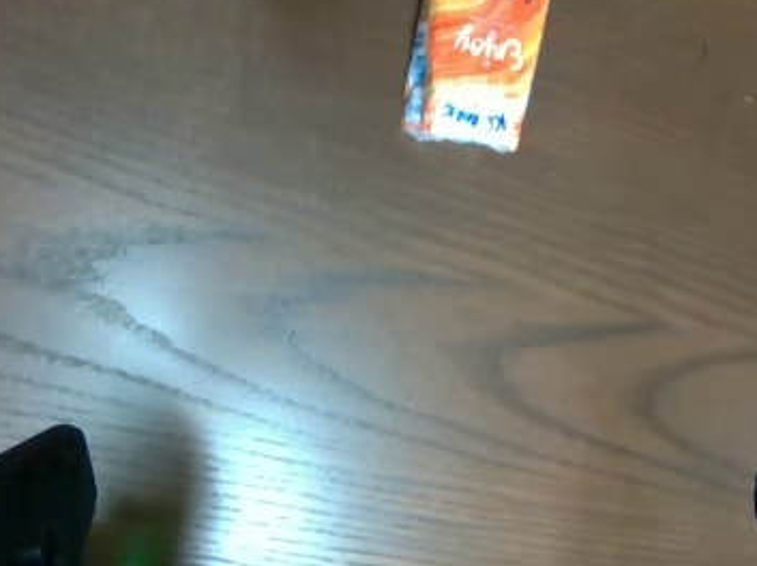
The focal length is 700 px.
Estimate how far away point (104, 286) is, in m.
0.313
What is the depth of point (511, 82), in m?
0.301
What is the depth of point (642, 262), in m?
0.370
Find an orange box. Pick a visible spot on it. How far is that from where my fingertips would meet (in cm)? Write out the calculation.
Where the fingertips would meet: pixel (416, 466), depth: about 9.5 cm
Orange box: pixel (483, 18), depth: about 29.8 cm
Ahead = object depth - fingertip depth = 29.8 - 9.5 = 20.3 cm
Right of the fingertips: about 2.7 cm
Down from the fingertips: about -12.0 cm
Straight-line distance = sqrt(ahead^2 + right^2 + down^2) = sqrt(20.3^2 + 2.7^2 + (-12.0)^2) = 23.7 cm
